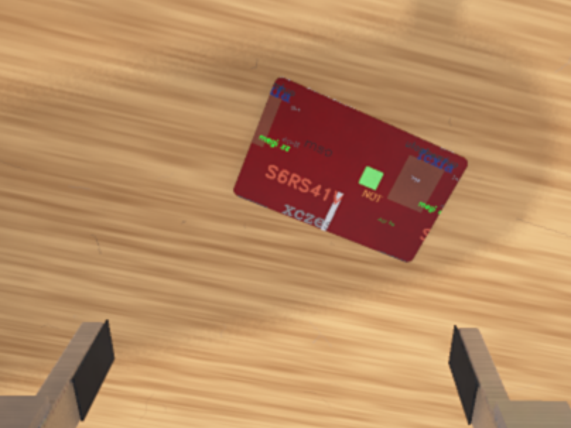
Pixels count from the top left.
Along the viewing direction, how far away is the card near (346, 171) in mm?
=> 242 mm
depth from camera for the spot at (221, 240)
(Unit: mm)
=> 261 mm
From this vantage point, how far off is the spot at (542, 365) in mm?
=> 279 mm
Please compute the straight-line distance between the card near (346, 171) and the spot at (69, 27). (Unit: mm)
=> 118 mm
